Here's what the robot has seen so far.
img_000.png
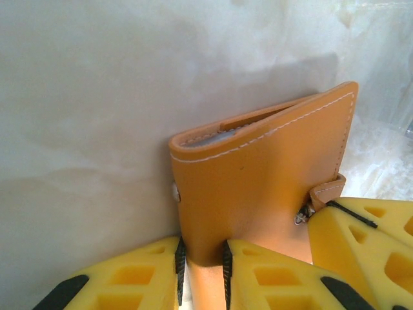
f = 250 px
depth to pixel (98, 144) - 6.1 cm
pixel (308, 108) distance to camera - 7.9 cm
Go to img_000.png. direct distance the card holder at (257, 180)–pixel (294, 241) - 5.6 cm
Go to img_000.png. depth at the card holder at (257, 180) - 8.0 cm
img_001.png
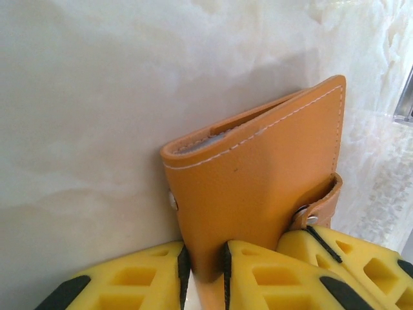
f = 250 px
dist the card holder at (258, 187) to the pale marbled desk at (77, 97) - 5.8 cm
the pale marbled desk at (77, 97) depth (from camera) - 5.1 cm
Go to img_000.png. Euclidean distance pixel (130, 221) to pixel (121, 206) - 0.7 cm
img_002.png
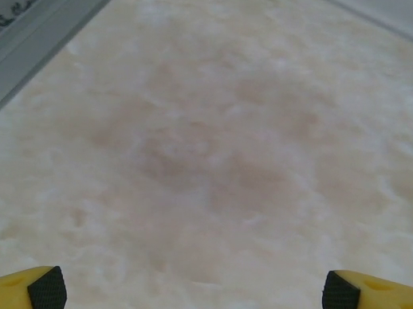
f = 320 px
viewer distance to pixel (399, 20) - 41.3 cm
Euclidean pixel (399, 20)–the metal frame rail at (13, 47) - 45.1 cm
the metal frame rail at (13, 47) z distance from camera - 29.8 cm
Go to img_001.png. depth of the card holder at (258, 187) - 8.3 cm
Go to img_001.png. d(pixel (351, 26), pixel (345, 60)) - 1.4 cm
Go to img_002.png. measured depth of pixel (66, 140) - 25.5 cm
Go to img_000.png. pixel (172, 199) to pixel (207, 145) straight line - 2.7 cm
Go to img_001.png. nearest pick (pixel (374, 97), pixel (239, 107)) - pixel (239, 107)
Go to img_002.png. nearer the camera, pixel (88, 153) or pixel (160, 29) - pixel (88, 153)
